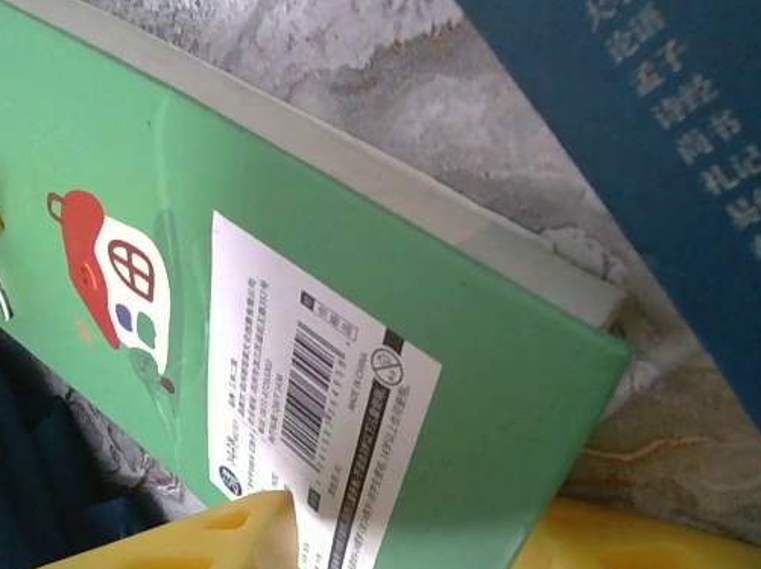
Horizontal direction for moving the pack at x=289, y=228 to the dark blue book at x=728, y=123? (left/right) right
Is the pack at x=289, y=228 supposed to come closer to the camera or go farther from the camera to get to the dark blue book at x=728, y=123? closer
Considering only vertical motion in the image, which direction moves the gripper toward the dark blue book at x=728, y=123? up
